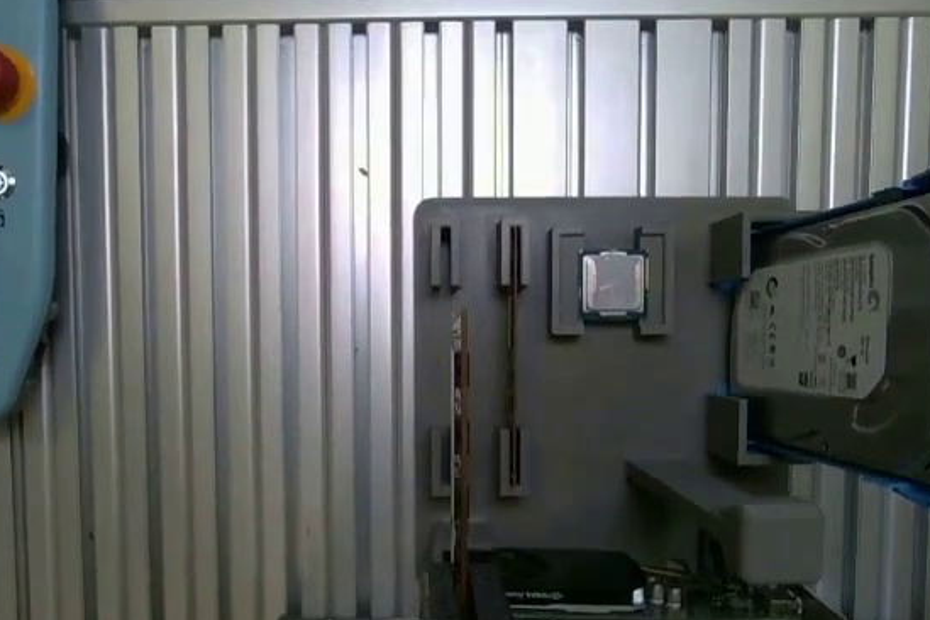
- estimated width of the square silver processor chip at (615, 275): 33 mm.
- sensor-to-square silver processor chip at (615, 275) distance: 352 mm.
